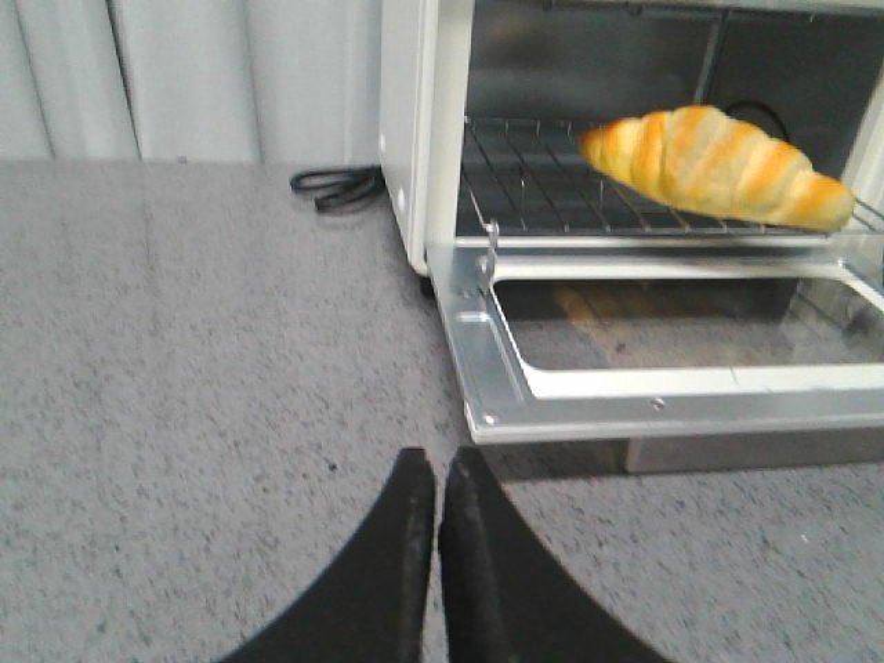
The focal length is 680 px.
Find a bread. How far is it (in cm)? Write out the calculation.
Location: (698, 159)
Opposite edges: (708, 214), (728, 118)
Size in pixels = sqrt((728 - 708)^2 + (214 - 118)^2) = 98 px
True size: about 5.4 cm
Distance = focal length * true size / size in pixels = 680 * 5.4 / 98 = 37.5 cm
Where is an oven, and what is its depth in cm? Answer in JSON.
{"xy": [609, 314], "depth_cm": 42.8}
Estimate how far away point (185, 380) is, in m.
0.347
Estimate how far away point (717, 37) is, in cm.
57.5
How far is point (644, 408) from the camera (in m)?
0.291
